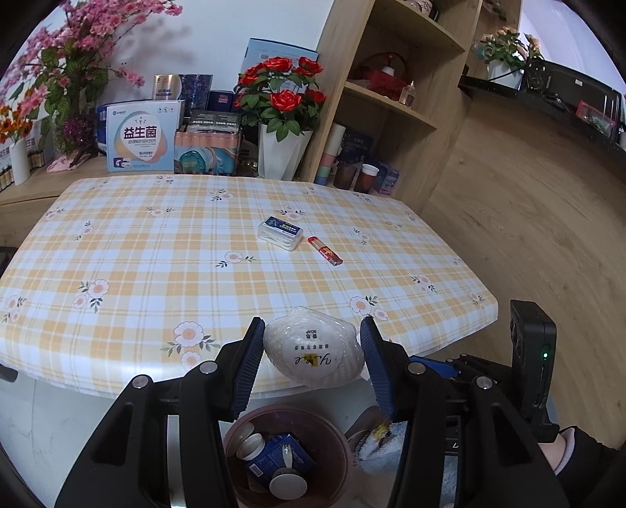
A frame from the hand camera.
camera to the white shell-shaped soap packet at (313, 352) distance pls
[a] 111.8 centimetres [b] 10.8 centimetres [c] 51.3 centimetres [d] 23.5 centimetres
[b] 10.8 centimetres
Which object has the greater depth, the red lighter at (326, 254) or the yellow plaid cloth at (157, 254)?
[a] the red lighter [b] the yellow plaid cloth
[a] the red lighter
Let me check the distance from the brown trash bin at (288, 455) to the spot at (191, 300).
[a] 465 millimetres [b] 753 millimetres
[a] 465 millimetres
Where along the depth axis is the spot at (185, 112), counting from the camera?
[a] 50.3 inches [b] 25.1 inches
[b] 25.1 inches
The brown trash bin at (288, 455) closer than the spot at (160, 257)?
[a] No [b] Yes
[a] No
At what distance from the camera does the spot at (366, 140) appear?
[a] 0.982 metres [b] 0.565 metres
[a] 0.982 metres
